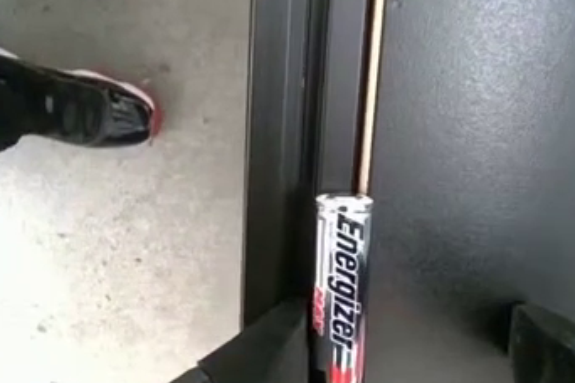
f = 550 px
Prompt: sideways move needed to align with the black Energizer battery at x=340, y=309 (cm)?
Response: 1.4 centimeters left.

